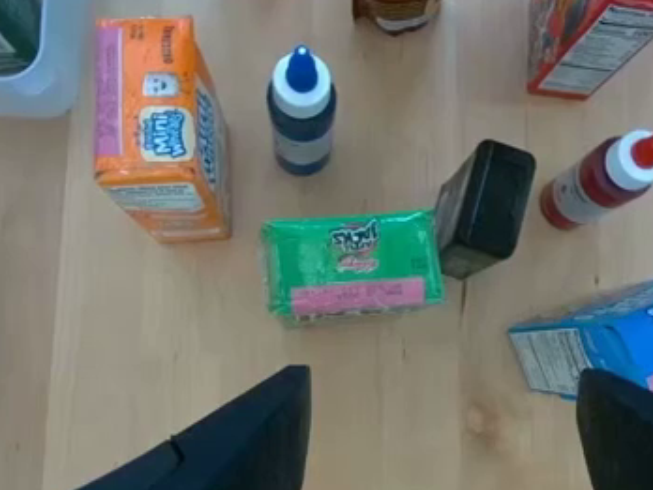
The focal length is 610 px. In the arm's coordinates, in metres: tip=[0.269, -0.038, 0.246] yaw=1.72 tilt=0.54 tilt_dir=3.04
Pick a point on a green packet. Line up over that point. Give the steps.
Green packet: pixel (349, 263)
Where the gripper would land: (342, 395)
Error right in the picture: about -0.006 m
Error up in the picture: about 0.052 m
Picture right, in the arm's axes = (cos(yaw), sin(yaw)) = (cos(1.72), sin(1.72)) = (-0.149, 0.989)
Picture up, in the arm's axes = (-sin(yaw), cos(yaw)) = (-0.989, -0.149)
Move = error right * picture right + error up * picture up = -0.006 * (-0.149, 0.989) + 0.052 * (-0.989, -0.149) = (-0.051, -0.014) m
Target = tip + move = (0.269, -0.038) + (-0.051, -0.014) = (0.218, -0.052) m
Length of the move = sqrt((-0.051)^2 + (-0.014)^2) = 0.053 m
Lined up before moving (within 0.02 m)? 0.053 >= 0.02, so no
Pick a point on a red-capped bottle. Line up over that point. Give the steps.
Red-capped bottle: pixel (612, 177)
Where the gripper would land: (342, 395)
Error right in the picture: about 0.131 m
Error up in the picture: about 0.109 m
Picture right, in the arm's axes = (cos(yaw), sin(yaw)) = (cos(1.72), sin(1.72)) = (-0.149, 0.989)
Picture up, in the arm's axes = (-sin(yaw), cos(yaw)) = (-0.989, -0.149)
Move = error right * picture right + error up * picture up = 0.131 * (-0.149, 0.989) + 0.109 * (-0.989, -0.149) = (-0.127, 0.113) m
Target = tip + move = (0.269, -0.038) + (-0.127, 0.113) = (0.142, 0.075) m
Length of the move = sqrt((-0.127)^2 + 0.113^2) = 0.170 m
Lined up before moving (within 0.02 m)? 0.170 >= 0.02, so no
